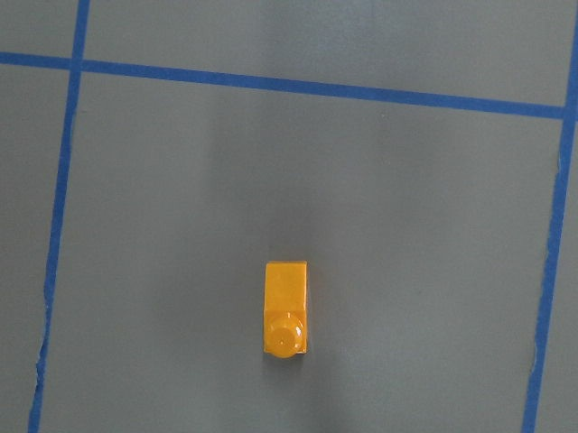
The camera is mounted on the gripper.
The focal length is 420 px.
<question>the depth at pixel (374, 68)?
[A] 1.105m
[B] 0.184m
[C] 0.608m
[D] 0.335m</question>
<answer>D</answer>
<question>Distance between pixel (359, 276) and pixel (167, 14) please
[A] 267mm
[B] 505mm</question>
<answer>A</answer>
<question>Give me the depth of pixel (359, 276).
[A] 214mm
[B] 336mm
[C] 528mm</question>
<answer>B</answer>
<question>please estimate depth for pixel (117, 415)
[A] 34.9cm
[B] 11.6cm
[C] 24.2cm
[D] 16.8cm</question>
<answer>A</answer>
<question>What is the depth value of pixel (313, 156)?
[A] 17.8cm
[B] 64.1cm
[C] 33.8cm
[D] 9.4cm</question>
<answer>C</answer>
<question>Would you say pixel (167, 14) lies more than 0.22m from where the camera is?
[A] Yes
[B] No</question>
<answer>A</answer>
